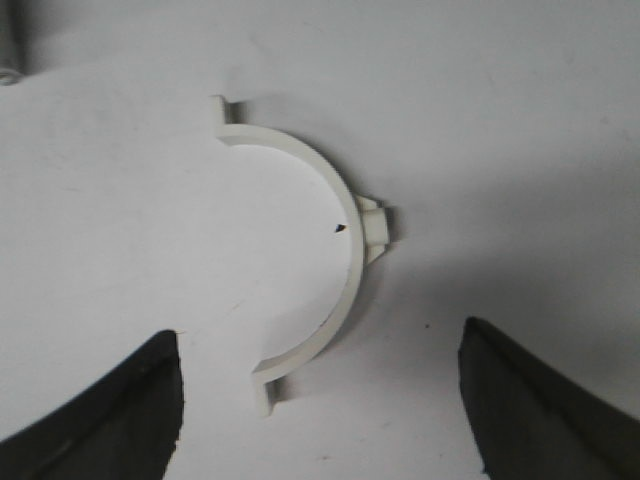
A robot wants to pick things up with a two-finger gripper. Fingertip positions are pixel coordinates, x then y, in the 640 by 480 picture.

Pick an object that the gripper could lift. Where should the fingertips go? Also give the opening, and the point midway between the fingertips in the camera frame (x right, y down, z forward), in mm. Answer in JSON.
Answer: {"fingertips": [[325, 240], [409, 226]], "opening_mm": 42, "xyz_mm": [25, 2, 242]}

